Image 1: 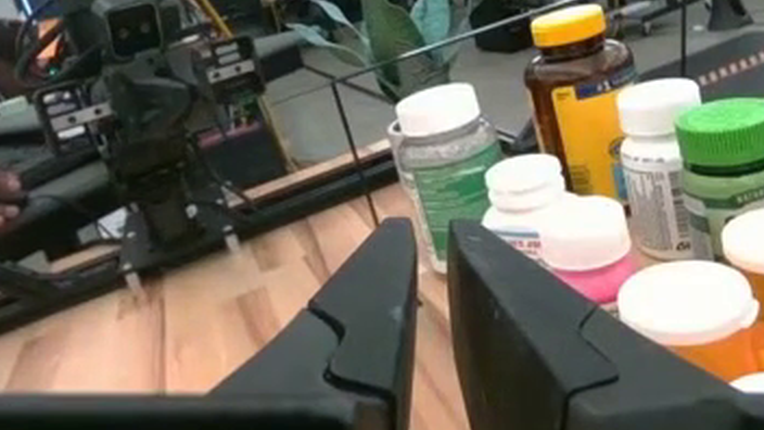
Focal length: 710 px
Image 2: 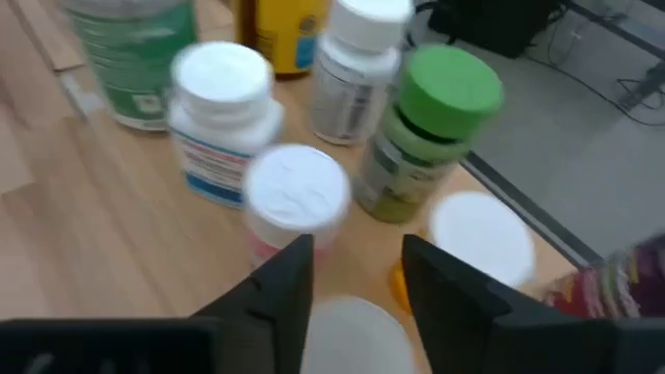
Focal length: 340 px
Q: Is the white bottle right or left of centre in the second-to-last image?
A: right
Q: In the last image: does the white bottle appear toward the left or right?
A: left
